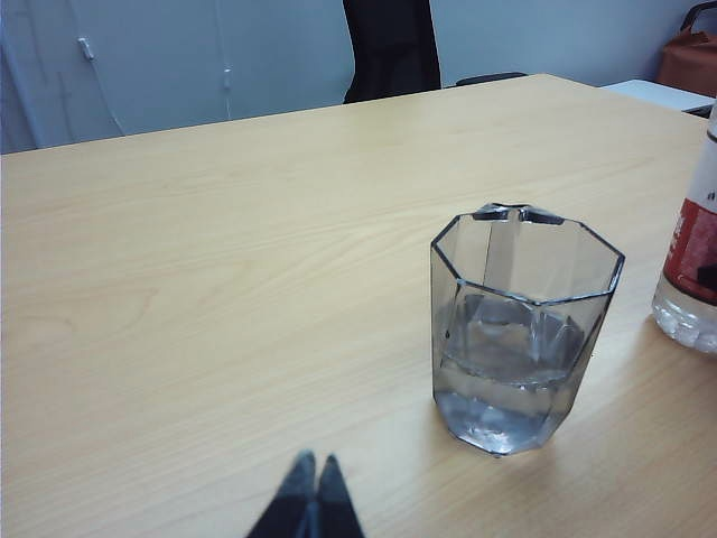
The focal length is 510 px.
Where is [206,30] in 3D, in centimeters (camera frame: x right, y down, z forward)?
(-53.3, -79.1, 168.9)

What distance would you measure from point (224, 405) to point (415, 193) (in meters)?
0.308

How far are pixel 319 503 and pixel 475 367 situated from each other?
9.5 cm

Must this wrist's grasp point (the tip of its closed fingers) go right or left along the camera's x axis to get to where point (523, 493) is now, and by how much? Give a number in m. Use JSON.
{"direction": "right", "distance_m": 0.082}

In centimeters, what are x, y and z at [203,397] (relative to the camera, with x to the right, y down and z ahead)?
(-9.4, 7.2, 29.0)

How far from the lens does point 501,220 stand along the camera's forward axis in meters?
0.263

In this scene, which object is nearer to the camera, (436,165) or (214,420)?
(214,420)

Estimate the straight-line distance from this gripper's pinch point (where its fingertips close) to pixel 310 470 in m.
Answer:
0.168

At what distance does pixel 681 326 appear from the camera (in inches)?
12.61

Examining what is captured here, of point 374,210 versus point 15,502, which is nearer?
point 15,502

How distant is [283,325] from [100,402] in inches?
4.53

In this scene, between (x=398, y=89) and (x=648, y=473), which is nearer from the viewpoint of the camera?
(x=648, y=473)

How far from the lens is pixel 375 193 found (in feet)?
1.704

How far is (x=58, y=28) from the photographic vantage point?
149.6cm

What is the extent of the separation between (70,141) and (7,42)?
12.78 inches

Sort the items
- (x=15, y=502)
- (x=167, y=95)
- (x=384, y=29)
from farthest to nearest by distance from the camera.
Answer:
(x=167, y=95)
(x=384, y=29)
(x=15, y=502)

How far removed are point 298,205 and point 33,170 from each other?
0.316 m

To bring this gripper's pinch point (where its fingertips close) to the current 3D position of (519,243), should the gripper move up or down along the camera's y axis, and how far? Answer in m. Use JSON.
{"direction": "up", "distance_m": 0.052}

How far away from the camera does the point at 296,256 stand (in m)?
0.416

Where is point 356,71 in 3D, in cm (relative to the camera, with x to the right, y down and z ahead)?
(-3.8, -68.5, 175.3)

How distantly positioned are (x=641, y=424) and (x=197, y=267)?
32.1cm

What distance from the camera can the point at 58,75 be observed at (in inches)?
61.23

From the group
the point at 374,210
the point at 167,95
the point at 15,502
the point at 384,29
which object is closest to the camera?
the point at 15,502

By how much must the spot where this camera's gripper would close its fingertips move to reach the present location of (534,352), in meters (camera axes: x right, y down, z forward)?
(0.081, -0.003, 0.124)

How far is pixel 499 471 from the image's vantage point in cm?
25.0

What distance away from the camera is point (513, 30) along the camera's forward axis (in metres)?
2.081

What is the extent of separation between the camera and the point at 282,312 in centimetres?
35.6
